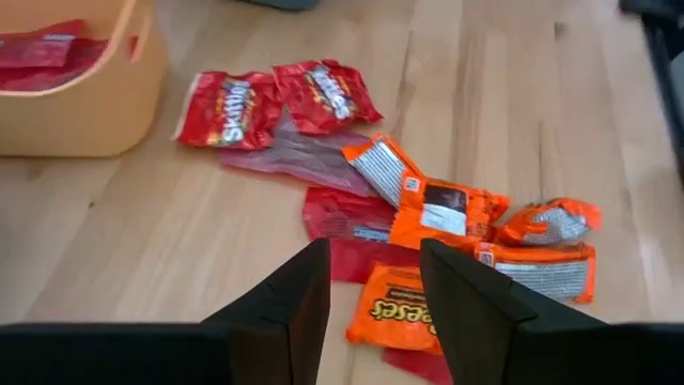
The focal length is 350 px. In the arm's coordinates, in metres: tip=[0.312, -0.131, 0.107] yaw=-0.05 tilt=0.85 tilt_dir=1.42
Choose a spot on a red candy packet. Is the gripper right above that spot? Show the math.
Red candy packet: at (322, 86)
Going straight down, the gripper lands at: (342, 317)
Offset right in the image ≈ -0.018 m
Offset up in the image ≈ 0.172 m
Image right, in the arm's axes = (cos(yaw), sin(yaw)) = (cos(-0.05), sin(-0.05)) = (0.999, -0.050)
Image up, in the arm's axes = (-sin(yaw), cos(yaw)) = (0.050, 0.999)
Move = offset right · image right + offset up · image up = -0.018 · (0.999, -0.050) + 0.172 · (0.050, 0.999) = (-0.009, 0.173) m
Target = tip + move = (0.312, -0.131) + (-0.009, 0.173) = (0.303, 0.042) m
Distance to move = √((-0.009)² + 0.173²) = 0.173 m
Lined up (within 0.02 m)? 0.173 ≥ 0.02, so no
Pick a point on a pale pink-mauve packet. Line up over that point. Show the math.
Pale pink-mauve packet: at (305, 156)
Going straight down, the gripper lands at: (342, 317)
Offset right in the image ≈ -0.028 m
Offset up in the image ≈ 0.111 m
Image right, in the arm's axes = (cos(yaw), sin(yaw)) = (cos(-0.05), sin(-0.05)) = (0.999, -0.050)
Image up, in the arm's axes = (-sin(yaw), cos(yaw)) = (0.050, 0.999)
Move = offset right · image right + offset up · image up = -0.028 · (0.999, -0.050) + 0.111 · (0.050, 0.999) = (-0.022, 0.112) m
Target = tip + move = (0.312, -0.131) + (-0.022, 0.112) = (0.290, -0.019) m
Distance to move = √((-0.022)² + 0.112²) = 0.114 m
Already lined up (within 0.02 m)? 0.114 ≥ 0.02, so no
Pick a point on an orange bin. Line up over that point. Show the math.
Orange bin: at (87, 118)
Going straight down, the gripper lands at: (342, 317)
Offset right in the image ≈ -0.155 m
Offset up in the image ≈ 0.101 m
Image right, in the arm's axes = (cos(yaw), sin(yaw)) = (cos(-0.05), sin(-0.05)) = (0.999, -0.050)
Image up, in the arm's axes = (-sin(yaw), cos(yaw)) = (0.050, 0.999)
Move = offset right · image right + offset up · image up = -0.155 · (0.999, -0.050) + 0.101 · (0.050, 0.999) = (-0.150, 0.109) m
Target = tip + move = (0.312, -0.131) + (-0.150, 0.109) = (0.162, -0.022) m
Distance to move = √((-0.150)² + 0.109²) = 0.185 m
Already lined up (within 0.02 m)? 0.185 ≥ 0.02, so no
